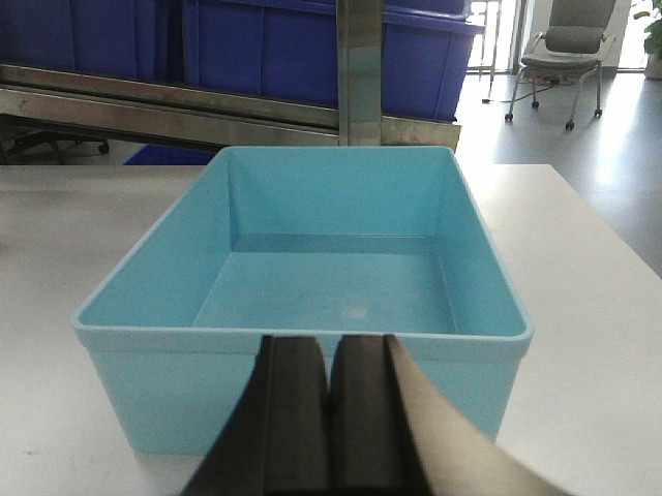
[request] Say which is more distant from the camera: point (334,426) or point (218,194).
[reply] Point (218,194).
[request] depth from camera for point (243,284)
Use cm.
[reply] 49.2 cm.
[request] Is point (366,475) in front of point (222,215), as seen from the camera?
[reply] Yes.
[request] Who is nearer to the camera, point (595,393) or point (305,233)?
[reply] Point (595,393).
